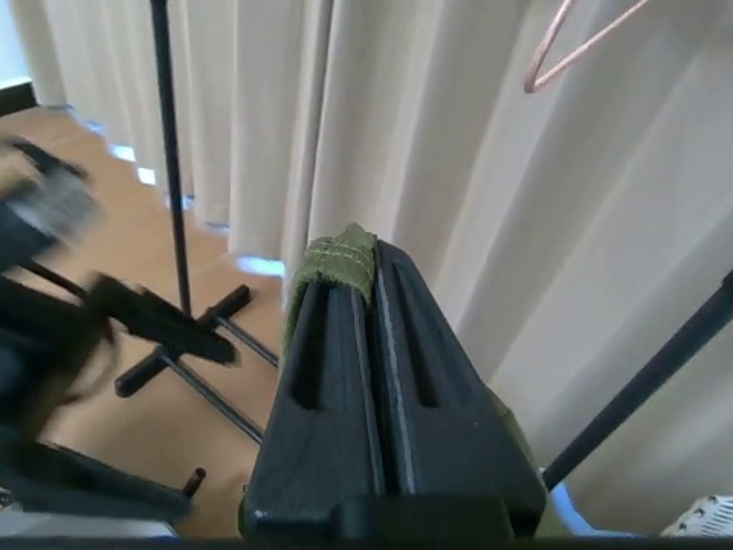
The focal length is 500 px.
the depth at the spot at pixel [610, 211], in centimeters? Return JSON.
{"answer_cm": 65.8}
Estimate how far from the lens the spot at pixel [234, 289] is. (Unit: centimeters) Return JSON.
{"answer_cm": 119.1}
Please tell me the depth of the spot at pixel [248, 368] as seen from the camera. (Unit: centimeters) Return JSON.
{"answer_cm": 106.6}
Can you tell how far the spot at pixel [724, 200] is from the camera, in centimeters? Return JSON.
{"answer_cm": 58.6}
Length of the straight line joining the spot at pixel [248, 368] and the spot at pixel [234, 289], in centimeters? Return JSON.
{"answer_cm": 22.0}
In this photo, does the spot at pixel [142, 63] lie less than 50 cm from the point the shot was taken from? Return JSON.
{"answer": false}
